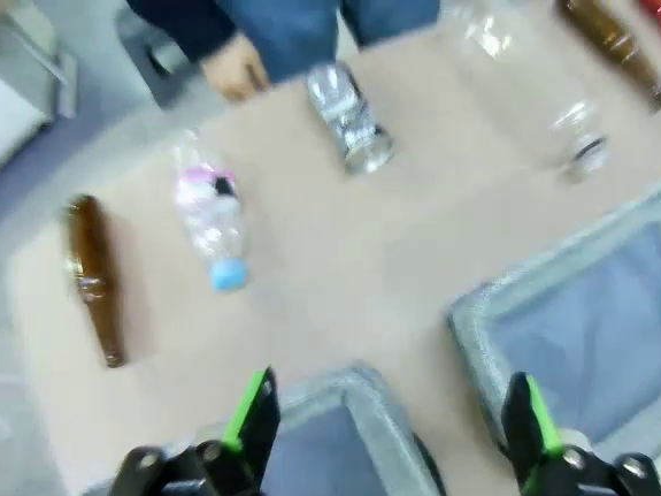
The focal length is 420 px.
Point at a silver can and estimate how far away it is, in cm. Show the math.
Pixel: (350, 115)
Opposite edges: (327, 128), (368, 106)
Apparent span = √((368 - 327)² + (128 - 106)²) = 47 px
Physical span ≈ 4.5 cm
Distance from the camera = focal length × physical span / apparent span = 420 × 4.5 / 47 = 40.2 cm
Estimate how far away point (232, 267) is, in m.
0.369
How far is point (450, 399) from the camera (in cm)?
34.4
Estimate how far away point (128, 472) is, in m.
0.083
